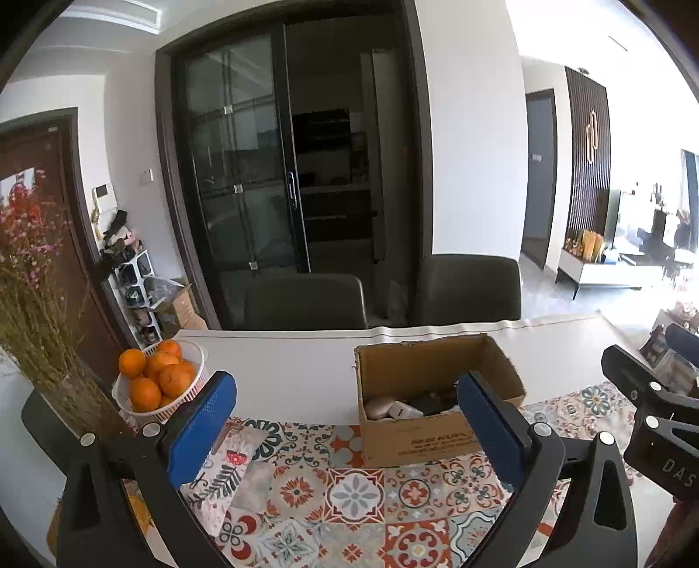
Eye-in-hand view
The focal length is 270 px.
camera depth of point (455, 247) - 1.44 metres
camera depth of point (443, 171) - 1.23 metres
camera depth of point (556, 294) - 2.07 metres
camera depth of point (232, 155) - 1.33 metres
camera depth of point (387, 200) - 1.55 metres
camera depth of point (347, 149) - 2.89 metres
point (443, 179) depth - 1.25 metres
